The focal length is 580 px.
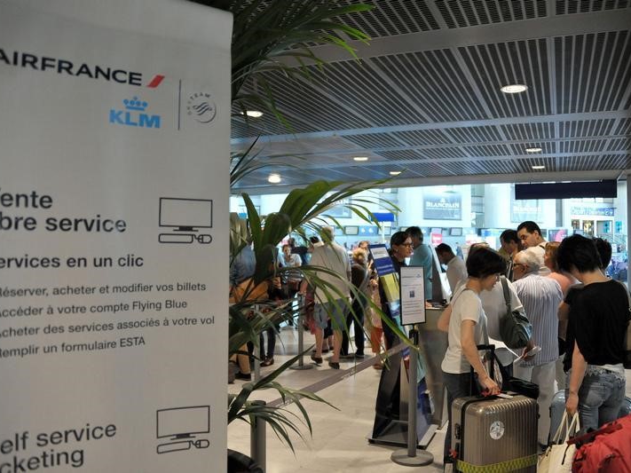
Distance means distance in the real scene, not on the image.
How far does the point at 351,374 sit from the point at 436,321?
247 cm

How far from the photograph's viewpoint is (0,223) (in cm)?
121

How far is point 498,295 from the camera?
3.64 metres

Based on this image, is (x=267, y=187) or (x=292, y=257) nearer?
(x=292, y=257)

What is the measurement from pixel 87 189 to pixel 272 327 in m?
0.75

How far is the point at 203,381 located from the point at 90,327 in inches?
12.3

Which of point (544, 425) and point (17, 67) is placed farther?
point (544, 425)

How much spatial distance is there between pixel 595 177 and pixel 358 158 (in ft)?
14.8

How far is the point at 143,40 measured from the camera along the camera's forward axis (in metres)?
1.40

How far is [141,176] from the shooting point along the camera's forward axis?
4.52 ft

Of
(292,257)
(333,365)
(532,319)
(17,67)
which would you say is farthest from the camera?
(292,257)

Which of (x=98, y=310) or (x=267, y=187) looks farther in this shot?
(x=267, y=187)

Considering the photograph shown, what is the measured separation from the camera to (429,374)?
14.2 ft

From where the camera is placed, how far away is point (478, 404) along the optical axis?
2.94 m

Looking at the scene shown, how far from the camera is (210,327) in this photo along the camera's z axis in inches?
57.2

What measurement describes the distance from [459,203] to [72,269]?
1073cm

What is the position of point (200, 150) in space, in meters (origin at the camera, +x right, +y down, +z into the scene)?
(-0.29, -0.22, 1.46)

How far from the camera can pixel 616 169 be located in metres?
9.42

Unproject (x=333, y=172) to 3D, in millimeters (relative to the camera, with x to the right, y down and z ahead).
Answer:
(305, -1092, 9847)

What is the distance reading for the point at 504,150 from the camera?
7737 mm

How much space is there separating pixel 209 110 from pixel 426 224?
10.2m

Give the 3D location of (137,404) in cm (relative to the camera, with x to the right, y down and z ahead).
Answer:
(-42, 39, 137)

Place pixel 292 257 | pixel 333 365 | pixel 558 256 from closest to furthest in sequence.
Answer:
pixel 558 256 → pixel 333 365 → pixel 292 257
